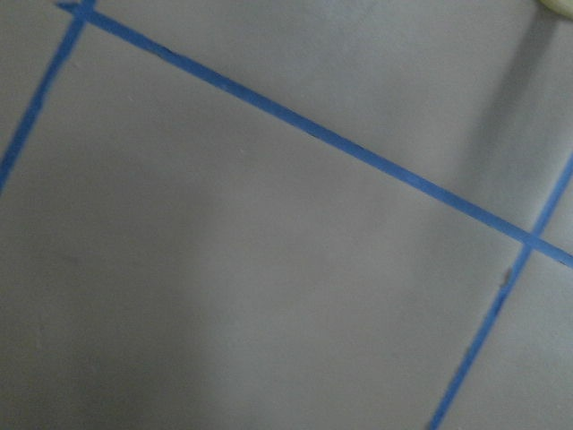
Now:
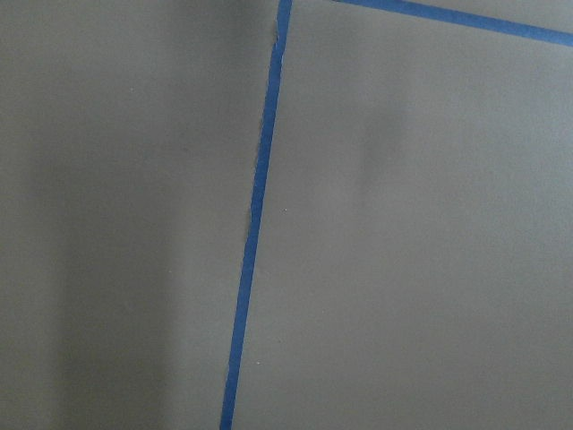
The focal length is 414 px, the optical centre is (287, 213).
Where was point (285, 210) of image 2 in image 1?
out of view
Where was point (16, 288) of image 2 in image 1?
out of view
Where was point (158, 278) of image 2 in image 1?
out of view
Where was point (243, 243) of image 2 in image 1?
out of view
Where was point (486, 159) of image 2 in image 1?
out of view
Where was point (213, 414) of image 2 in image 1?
out of view
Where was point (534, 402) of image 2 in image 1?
out of view
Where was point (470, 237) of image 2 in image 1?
out of view
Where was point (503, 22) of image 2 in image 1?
out of view
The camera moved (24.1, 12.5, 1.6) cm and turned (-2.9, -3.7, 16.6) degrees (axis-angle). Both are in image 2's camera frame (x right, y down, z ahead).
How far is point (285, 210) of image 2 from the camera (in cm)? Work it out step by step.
Same point in image 1: out of view, so can't triangulate
Estimated depth ≈ 34.2 cm
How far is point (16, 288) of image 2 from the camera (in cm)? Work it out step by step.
Same point in image 1: out of view, so can't triangulate
Estimated depth ≈ 33.0 cm
